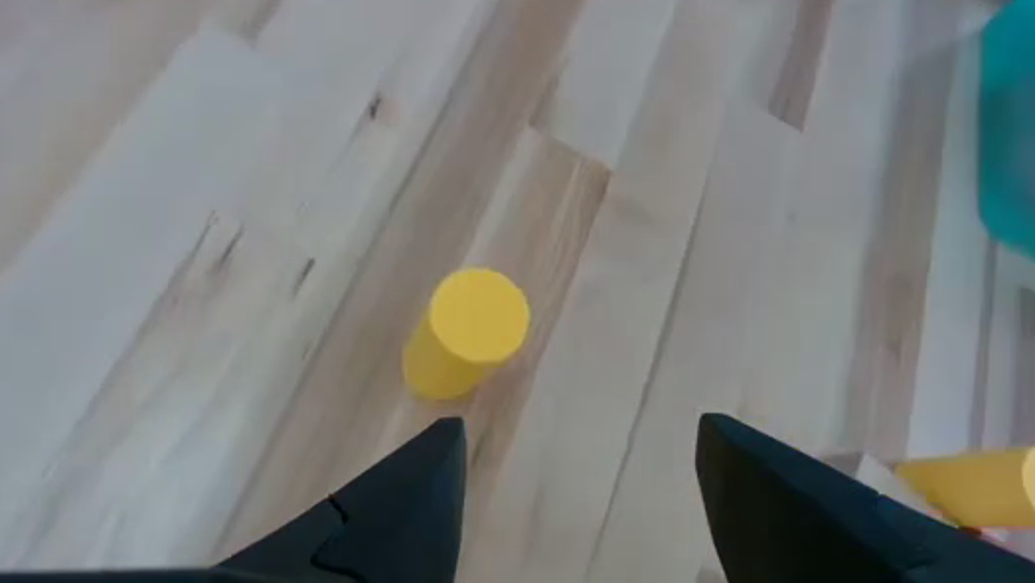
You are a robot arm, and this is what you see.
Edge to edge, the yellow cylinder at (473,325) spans 1 in.
